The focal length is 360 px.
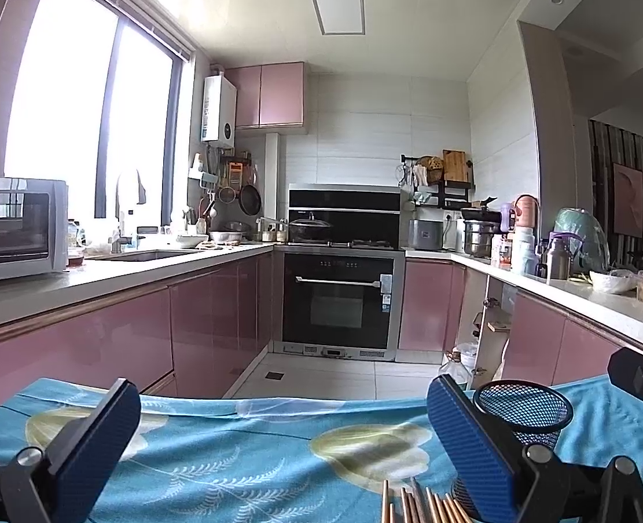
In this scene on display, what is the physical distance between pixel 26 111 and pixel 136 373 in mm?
1170

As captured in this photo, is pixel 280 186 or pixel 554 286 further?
pixel 280 186

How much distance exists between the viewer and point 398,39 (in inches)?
84.82

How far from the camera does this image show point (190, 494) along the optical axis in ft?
0.758

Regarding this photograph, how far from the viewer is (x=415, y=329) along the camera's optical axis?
243.4cm

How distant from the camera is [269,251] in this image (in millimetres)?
2480

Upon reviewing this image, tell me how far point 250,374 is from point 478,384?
1383mm

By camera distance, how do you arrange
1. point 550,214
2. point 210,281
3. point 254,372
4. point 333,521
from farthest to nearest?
point 254,372, point 550,214, point 210,281, point 333,521

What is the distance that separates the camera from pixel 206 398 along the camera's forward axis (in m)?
1.442

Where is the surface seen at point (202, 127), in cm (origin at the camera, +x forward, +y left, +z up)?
(243.7, 87.0, 101.5)

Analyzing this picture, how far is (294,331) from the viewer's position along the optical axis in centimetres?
255.2

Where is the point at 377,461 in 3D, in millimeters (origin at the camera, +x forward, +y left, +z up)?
(308, -59, -195)

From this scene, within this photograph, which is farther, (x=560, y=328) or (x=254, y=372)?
(x=254, y=372)

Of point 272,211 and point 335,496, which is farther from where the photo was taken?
point 272,211

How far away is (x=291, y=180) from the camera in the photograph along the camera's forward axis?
3000mm

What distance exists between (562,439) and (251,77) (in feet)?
10.101

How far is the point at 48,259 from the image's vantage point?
71.6cm

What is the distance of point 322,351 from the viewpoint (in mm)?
2543

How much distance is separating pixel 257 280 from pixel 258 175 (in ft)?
3.966

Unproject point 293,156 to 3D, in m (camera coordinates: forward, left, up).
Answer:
(2.979, 0.227, 0.909)

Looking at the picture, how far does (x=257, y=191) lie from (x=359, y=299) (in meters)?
1.294

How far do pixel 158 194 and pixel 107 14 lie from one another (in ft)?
4.284

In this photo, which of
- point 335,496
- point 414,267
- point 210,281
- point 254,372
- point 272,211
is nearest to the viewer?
point 335,496
